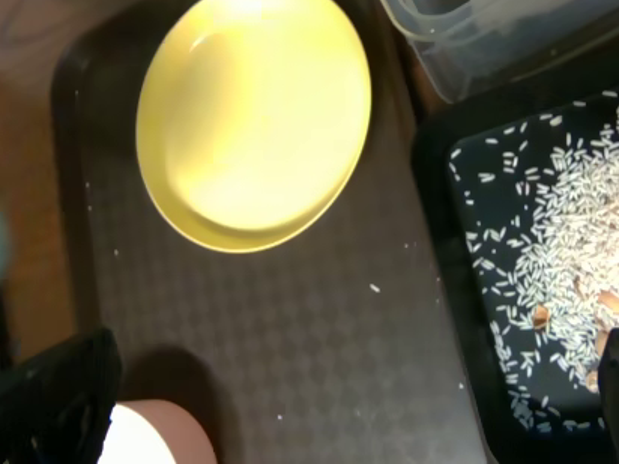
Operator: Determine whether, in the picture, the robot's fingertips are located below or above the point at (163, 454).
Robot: The robot's fingertips appear above the point at (163, 454) in the picture.
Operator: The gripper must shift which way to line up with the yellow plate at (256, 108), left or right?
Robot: Easy: left.
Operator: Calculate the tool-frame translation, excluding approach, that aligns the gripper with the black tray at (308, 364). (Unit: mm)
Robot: It's 29 millimeters left and 155 millimeters down.
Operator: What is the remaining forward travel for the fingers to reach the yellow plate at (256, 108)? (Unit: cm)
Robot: About 25.7 centimeters along the axis.
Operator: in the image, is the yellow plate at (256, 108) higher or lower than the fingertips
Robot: The yellow plate at (256, 108) is higher in the image.
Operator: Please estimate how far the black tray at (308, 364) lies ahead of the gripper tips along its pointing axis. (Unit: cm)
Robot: That'd be 16.2 centimeters.
